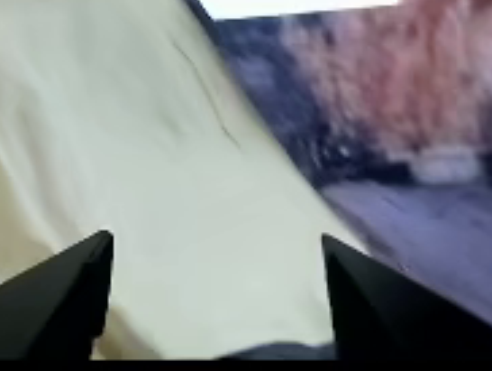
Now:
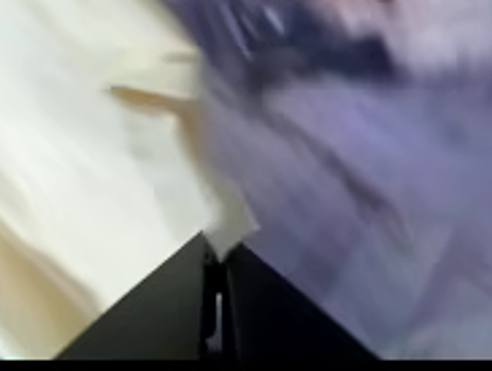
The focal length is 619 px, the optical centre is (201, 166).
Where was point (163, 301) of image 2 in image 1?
on the gripper
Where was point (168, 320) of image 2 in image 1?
on the gripper
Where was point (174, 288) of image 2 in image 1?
on the gripper
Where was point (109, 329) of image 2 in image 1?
on the gripper
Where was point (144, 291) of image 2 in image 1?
on the gripper
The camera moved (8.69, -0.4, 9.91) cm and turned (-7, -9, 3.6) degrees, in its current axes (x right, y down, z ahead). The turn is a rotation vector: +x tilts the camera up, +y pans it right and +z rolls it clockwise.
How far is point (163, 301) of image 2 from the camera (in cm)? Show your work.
Match in image 1: it moves with the camera, so can't triangulate
Estimated depth: about 12.0 cm
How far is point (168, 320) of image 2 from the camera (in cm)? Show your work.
Match in image 1: it moves with the camera, so can't triangulate
Estimated depth: about 11.2 cm
